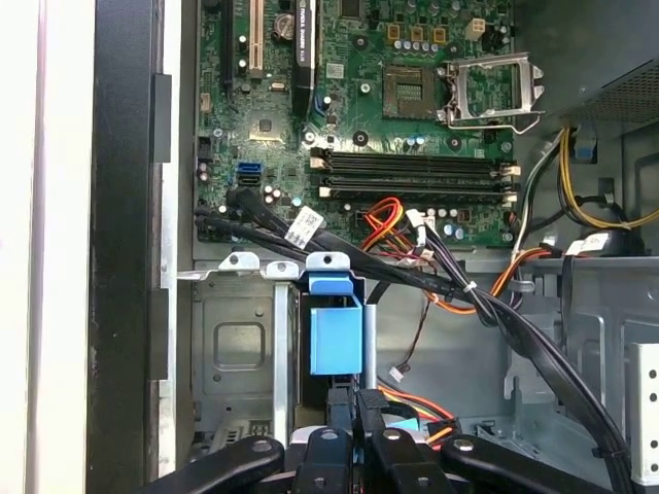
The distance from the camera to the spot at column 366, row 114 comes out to three hundred ten millimetres.
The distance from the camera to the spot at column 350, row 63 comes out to three hundred ten millimetres.
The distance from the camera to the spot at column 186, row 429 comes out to two hundred sixty-seven millimetres.
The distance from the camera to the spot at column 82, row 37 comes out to three hundred two millimetres.
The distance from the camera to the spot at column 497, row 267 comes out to three hundred twenty-seven millimetres.
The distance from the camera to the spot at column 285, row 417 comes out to one hundred sixty-one millimetres.
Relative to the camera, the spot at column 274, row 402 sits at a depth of one hundred fifty-nine millimetres.
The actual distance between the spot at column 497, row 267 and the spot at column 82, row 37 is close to three hundred sixty-four millimetres.
